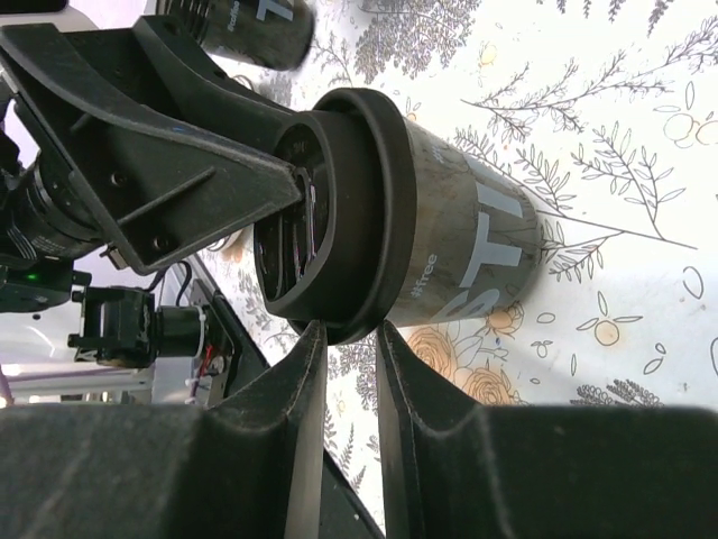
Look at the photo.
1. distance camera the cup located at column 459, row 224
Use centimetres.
Its depth is about 14.7 cm.
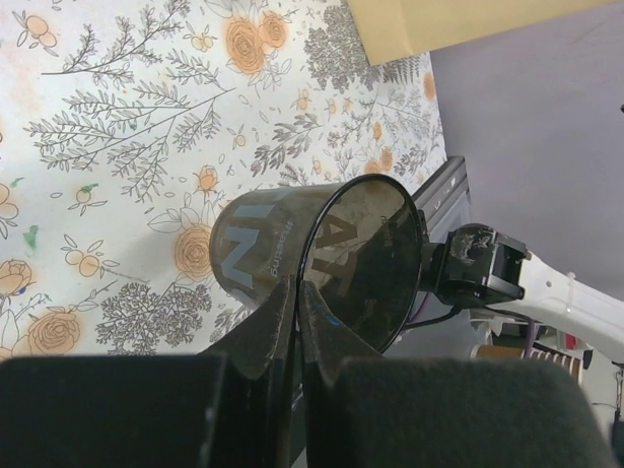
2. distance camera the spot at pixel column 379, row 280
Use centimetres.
Its depth is about 21.0 cm.
